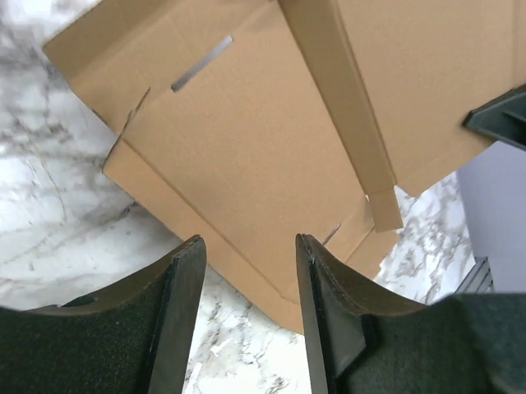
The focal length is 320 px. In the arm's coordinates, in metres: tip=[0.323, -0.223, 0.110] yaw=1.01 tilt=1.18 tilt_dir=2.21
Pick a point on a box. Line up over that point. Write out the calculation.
Box: at (258, 139)
Where the gripper would land: (157, 246)
Offset right in the picture ≈ 0.045 m
Offset up in the picture ≈ 0.073 m
Picture right, in the arm's axes = (cos(yaw), sin(yaw)) = (cos(1.01), sin(1.01)) = (0.532, 0.847)
Picture up, in the arm's axes = (-sin(yaw), cos(yaw)) = (-0.847, 0.532)
Move = offset right × picture right + offset up × picture up = 0.045 × (0.532, 0.847) + 0.073 × (-0.847, 0.532) = (-0.038, 0.077) m
New position = tip + move = (0.323, -0.223) + (-0.038, 0.077) = (0.285, -0.146) m
Distance to move = √((-0.038)² + 0.077²) = 0.086 m
Lined up already (within 0.02 m)? 0.086 ≥ 0.02, so no
